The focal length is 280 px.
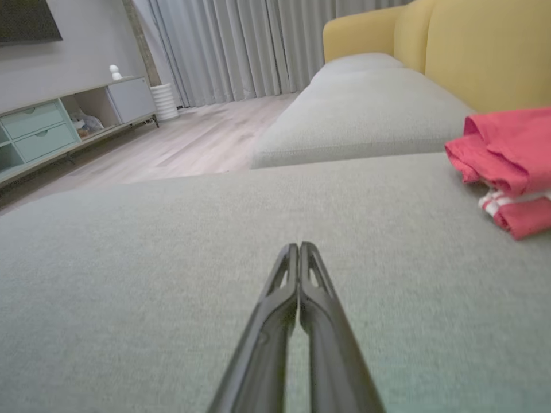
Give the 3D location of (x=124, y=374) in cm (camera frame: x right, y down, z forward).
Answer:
(-9.6, 10.6, 17.6)

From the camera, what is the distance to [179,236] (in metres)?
0.292

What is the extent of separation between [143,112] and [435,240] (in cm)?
307.6

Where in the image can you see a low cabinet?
(31, 131)

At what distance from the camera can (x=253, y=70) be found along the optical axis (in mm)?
3555

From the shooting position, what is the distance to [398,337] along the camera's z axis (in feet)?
0.510

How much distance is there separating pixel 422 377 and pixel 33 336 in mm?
277

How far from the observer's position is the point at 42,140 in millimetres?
1890

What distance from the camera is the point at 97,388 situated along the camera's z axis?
0.172 meters

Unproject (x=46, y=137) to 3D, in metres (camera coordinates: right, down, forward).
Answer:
(-1.463, -0.437, 1.919)

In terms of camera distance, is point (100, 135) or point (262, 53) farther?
point (262, 53)

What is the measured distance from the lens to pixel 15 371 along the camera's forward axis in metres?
0.196

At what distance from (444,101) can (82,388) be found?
849 mm

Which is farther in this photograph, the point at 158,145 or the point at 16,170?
the point at 158,145

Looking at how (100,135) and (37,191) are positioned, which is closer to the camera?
(37,191)

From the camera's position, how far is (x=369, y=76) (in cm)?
113.9

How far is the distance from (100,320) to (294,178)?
0.258 m

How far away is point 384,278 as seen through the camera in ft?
0.629
